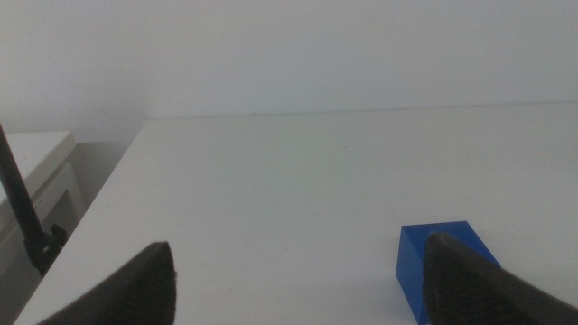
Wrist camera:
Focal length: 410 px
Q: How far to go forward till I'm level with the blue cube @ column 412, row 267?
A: 151 millimeters more.
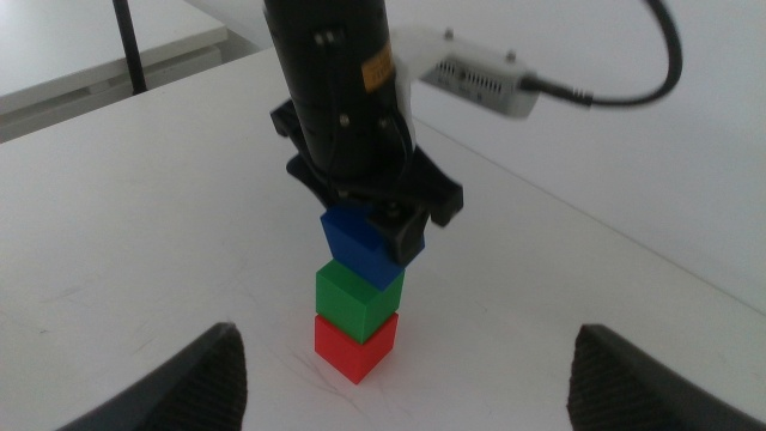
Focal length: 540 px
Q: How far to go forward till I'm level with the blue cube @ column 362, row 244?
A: 225 millimeters more.
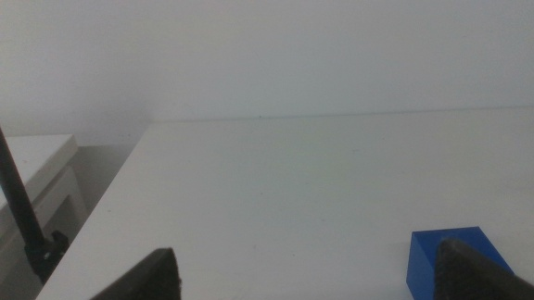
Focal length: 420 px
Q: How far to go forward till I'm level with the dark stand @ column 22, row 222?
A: 277 millimeters more.
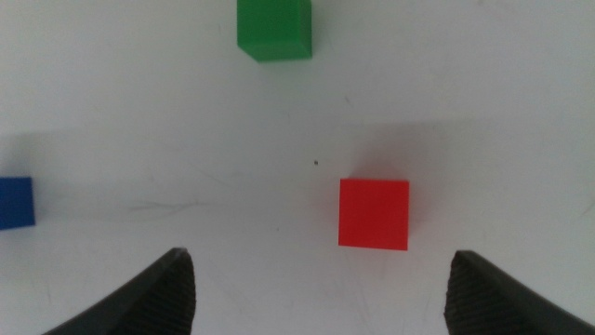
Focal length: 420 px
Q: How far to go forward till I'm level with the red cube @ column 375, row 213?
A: 170 millimeters more.
